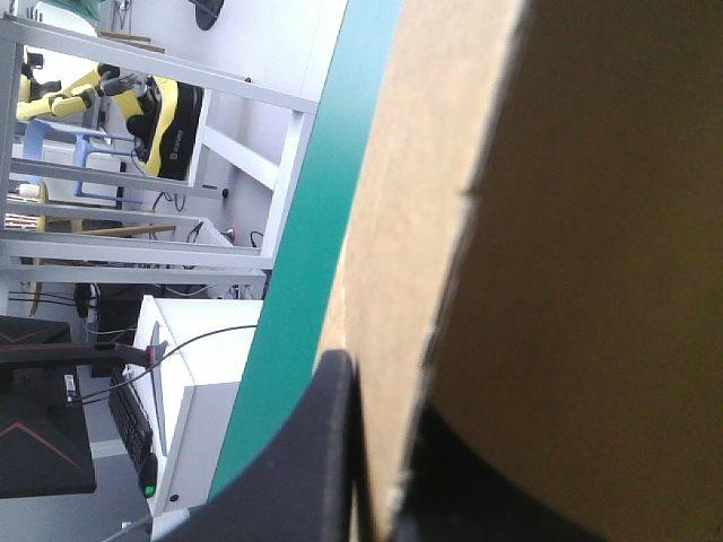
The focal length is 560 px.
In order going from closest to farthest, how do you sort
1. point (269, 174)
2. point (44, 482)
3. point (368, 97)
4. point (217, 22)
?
point (368, 97) < point (44, 482) < point (269, 174) < point (217, 22)

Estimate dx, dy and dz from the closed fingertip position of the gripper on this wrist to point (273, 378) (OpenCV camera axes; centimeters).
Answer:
(-6.9, 8.0, 33.7)

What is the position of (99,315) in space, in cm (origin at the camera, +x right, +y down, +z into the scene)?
(-91.1, 25.8, 200.0)

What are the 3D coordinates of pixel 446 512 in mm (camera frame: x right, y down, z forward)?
(10, 30, 63)

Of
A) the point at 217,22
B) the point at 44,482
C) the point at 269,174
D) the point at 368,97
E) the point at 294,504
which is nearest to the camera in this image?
the point at 294,504

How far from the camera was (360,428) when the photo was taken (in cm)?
9.2

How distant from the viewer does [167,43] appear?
351.2cm

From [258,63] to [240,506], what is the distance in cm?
258.2

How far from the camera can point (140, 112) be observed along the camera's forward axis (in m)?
3.188

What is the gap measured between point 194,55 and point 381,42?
3022 mm

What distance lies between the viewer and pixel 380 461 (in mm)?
76

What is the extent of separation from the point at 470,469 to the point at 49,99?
3140mm

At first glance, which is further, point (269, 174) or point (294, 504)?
point (269, 174)

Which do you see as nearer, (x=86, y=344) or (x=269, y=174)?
(x=86, y=344)

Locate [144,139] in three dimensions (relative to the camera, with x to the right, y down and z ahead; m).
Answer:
(-1.215, -0.595, 3.217)

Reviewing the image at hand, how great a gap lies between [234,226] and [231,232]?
35 mm

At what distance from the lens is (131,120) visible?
320.0 centimetres

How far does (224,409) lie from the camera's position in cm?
133.8

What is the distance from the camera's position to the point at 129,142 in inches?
142.16

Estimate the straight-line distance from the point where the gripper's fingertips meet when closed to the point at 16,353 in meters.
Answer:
1.434

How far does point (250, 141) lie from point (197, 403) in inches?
56.28

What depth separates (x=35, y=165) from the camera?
233.6 centimetres

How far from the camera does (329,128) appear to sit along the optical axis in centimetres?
43.9

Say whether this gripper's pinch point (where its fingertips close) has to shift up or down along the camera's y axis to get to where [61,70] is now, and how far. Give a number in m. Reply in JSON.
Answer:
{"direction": "up", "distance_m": 0.923}

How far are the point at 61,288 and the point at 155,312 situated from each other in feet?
2.658

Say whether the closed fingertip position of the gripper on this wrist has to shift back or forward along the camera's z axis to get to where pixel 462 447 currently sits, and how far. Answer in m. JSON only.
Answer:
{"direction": "back", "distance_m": 0.042}

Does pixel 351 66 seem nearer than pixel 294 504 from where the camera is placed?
No
